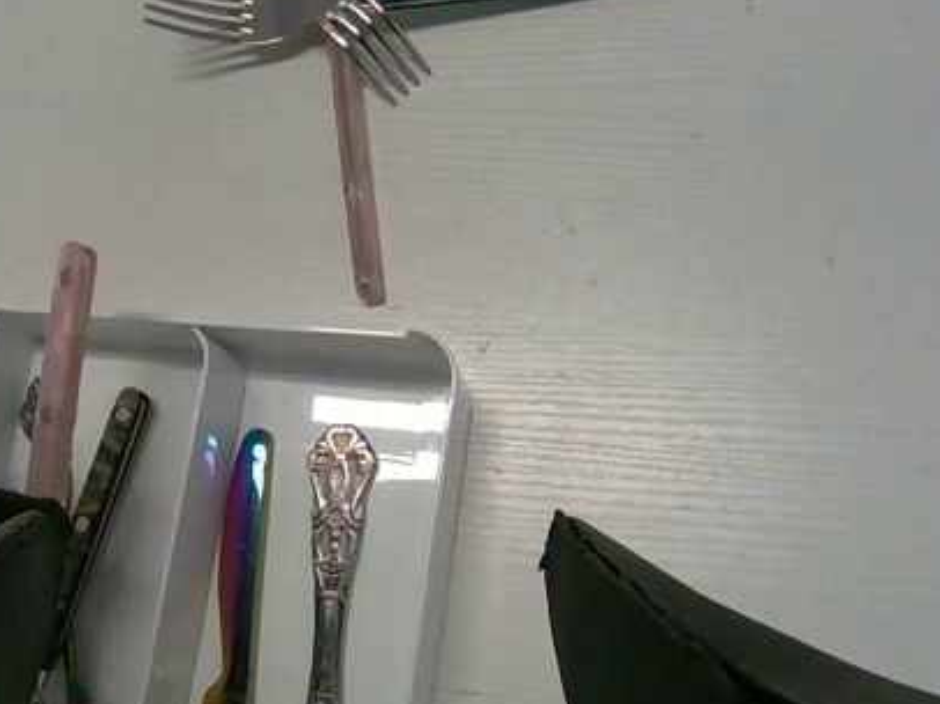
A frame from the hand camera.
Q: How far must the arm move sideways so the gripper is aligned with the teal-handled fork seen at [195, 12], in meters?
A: Left 0.062 meters.
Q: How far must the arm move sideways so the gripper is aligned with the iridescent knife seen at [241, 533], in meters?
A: Left 0.032 meters.
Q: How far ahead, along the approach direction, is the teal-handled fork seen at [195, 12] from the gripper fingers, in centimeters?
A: 33.4 centimeters.
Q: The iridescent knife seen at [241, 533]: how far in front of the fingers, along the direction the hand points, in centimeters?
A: 11.1 centimeters.
